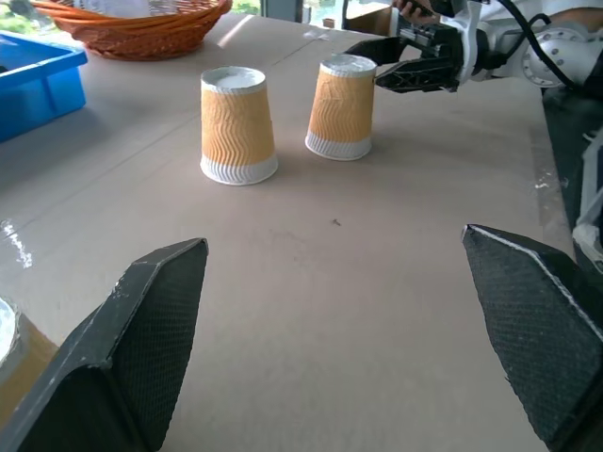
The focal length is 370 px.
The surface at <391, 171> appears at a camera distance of fourteen inches.
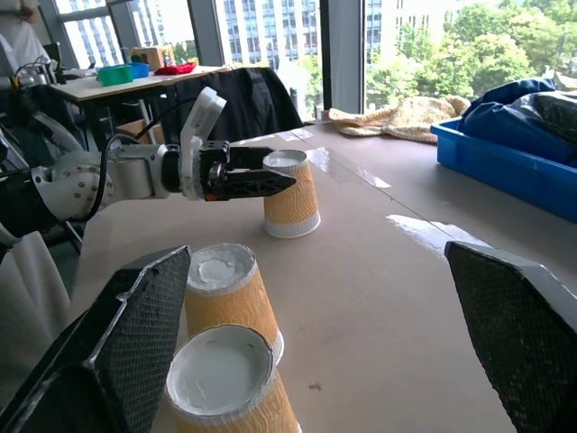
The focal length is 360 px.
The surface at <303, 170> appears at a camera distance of fifteen inches.
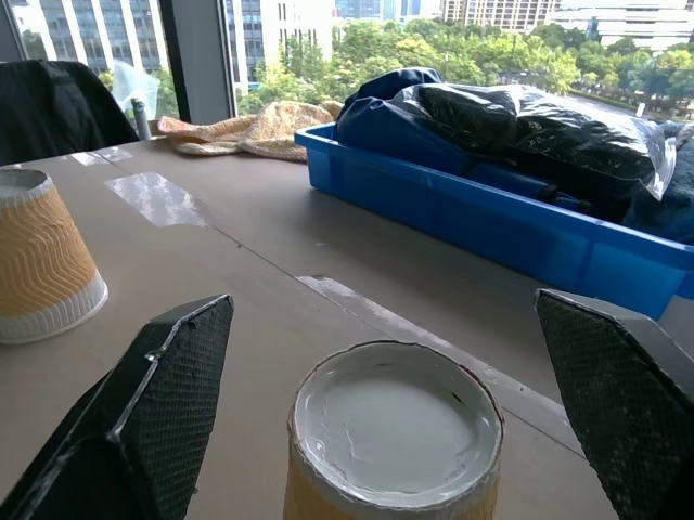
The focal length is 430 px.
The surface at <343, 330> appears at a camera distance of ten inches.
